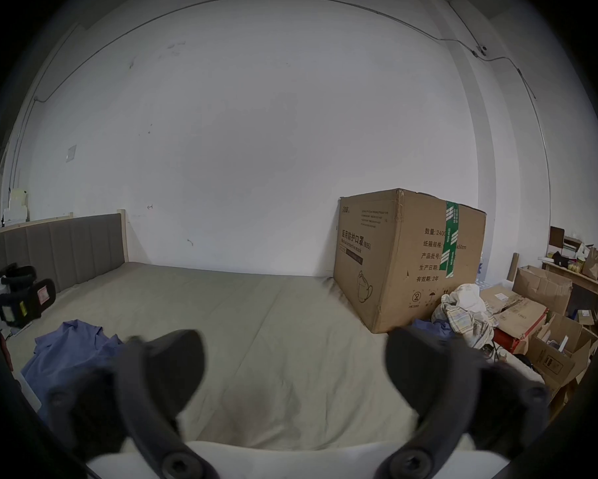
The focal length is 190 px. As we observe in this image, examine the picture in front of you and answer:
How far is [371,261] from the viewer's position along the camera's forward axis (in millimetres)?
666

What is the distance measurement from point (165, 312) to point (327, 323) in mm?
608

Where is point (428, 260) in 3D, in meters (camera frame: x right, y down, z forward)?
(0.444, 0.072, 0.545)

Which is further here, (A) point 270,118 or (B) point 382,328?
(A) point 270,118

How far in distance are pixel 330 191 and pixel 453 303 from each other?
86.9cm

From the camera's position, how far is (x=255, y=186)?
3.454ft

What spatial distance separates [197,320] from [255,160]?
893 millimetres

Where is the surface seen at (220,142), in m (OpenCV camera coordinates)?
(-0.475, -0.594, 0.986)

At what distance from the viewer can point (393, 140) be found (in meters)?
1.067

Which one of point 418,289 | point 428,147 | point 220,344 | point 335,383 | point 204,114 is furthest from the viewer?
point 428,147

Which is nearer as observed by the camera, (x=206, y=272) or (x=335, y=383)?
(x=335, y=383)

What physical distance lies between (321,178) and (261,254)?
23.07 inches

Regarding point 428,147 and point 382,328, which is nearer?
point 382,328

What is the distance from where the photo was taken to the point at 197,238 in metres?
1.067

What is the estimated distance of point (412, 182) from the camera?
112.9 centimetres

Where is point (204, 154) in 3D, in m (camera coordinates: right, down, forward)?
(-0.579, -0.522, 0.989)

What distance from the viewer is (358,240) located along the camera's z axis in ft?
2.667

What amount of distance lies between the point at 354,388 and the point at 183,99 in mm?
1706

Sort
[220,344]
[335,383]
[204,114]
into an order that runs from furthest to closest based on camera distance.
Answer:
[204,114] > [220,344] > [335,383]

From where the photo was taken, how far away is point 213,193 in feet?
3.393

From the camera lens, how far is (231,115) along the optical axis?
960 millimetres

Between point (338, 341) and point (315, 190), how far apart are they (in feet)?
2.715

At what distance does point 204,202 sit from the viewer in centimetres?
103.8
